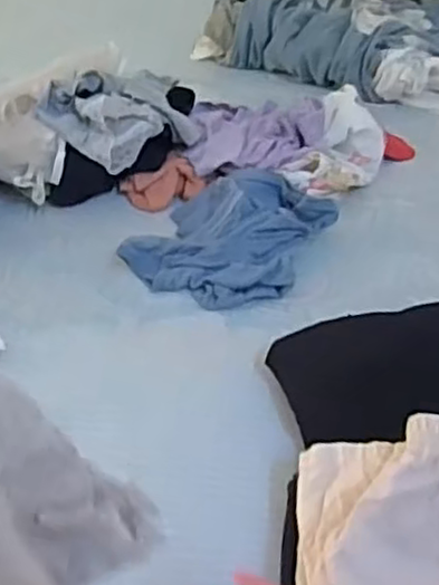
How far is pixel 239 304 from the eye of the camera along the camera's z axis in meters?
0.839

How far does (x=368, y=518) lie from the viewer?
52.3cm

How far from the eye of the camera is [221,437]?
70.8 cm

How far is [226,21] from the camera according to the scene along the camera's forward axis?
1.292 metres

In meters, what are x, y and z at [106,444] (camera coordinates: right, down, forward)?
(-0.107, 0.144, 0.702)

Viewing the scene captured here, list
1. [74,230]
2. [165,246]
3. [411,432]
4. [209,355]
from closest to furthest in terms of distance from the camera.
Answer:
[411,432] < [209,355] < [165,246] < [74,230]

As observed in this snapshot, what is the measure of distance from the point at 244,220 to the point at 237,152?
0.125 m

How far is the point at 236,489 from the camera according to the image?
669 millimetres

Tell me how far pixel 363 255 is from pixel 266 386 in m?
0.253

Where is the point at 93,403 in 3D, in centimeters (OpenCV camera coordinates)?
(-12.5, 11.0, 73.4)

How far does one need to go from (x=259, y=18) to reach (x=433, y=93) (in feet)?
1.033

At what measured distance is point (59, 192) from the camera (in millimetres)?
972

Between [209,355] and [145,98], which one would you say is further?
[145,98]

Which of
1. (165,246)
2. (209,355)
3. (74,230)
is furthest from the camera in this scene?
(74,230)

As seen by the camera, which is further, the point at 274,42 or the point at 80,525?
the point at 274,42

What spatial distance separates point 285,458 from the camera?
68.2 centimetres

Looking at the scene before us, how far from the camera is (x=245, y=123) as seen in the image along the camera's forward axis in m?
1.039

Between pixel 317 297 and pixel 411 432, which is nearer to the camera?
pixel 411 432

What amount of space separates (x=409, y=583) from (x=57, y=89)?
0.743 meters

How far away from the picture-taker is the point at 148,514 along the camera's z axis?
0.334 meters

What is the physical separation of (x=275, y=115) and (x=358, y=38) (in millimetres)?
259

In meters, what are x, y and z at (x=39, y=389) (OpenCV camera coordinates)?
(-0.179, 0.096, 0.738)

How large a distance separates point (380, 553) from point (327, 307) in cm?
35.6
